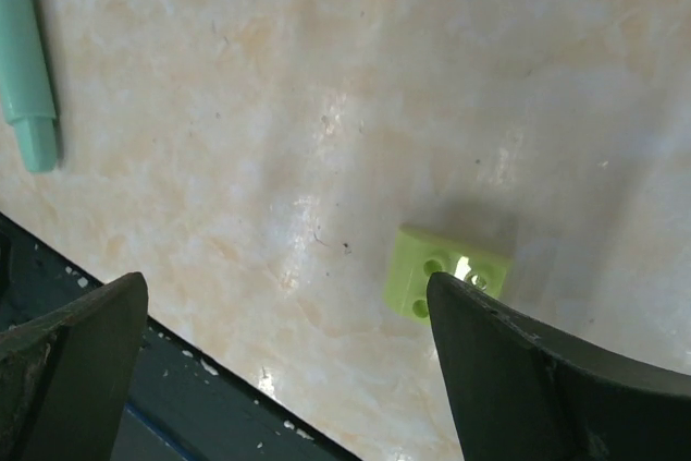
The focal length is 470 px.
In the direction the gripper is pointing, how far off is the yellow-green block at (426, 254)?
2.9 cm
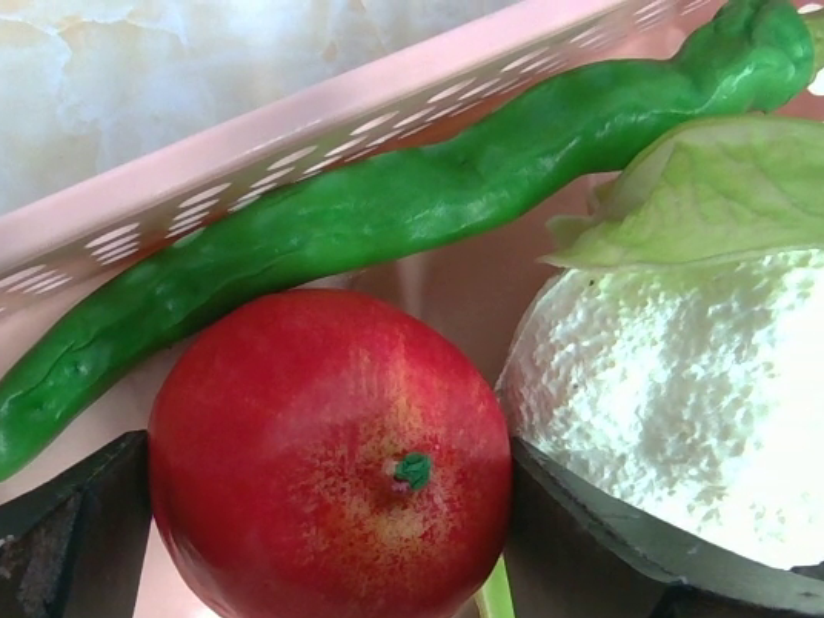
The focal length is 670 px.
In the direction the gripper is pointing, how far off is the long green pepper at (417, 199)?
3.1 cm
